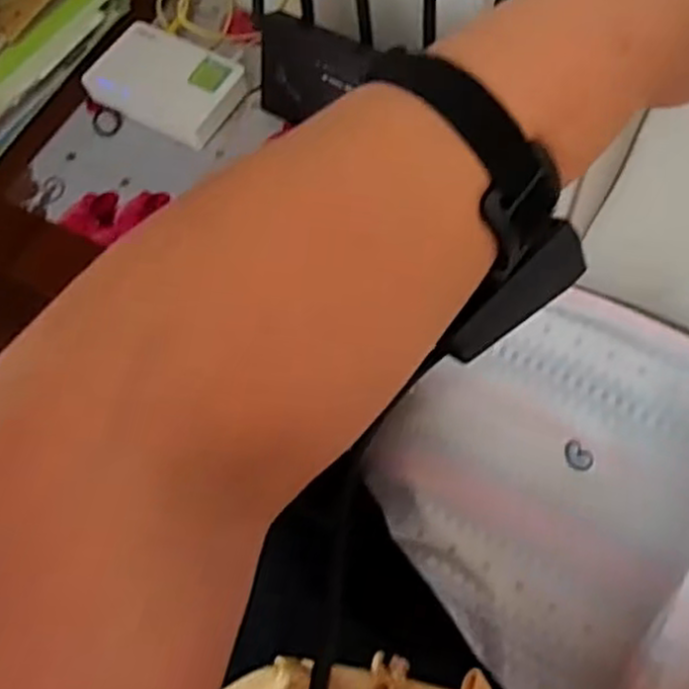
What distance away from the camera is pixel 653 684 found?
516 millimetres

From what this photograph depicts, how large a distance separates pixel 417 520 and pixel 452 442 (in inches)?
2.79

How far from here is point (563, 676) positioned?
0.61 m

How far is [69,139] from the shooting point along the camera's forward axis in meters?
0.81

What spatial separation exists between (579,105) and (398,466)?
0.48 m

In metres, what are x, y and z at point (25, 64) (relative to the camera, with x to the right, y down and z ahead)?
(-0.357, -0.320, 0.806)

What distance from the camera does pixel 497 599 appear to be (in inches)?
24.40

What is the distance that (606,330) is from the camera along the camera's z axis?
25.45 inches

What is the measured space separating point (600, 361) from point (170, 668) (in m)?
0.54

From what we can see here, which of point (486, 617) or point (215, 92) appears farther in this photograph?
point (215, 92)

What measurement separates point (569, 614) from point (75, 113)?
70.4 cm

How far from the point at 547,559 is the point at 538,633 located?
0.170ft

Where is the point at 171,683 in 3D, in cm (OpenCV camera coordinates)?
(-3.6, 6.9, 18.0)

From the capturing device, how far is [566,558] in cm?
64.1

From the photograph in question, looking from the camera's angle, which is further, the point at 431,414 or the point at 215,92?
the point at 215,92

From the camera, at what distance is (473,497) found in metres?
0.66

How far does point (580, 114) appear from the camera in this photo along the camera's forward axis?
0.772 ft

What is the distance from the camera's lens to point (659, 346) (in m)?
0.63

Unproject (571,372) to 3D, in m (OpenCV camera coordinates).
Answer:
(0.205, 0.019, 0.655)

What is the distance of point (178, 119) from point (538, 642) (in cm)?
60.8

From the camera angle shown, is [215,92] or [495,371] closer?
[495,371]
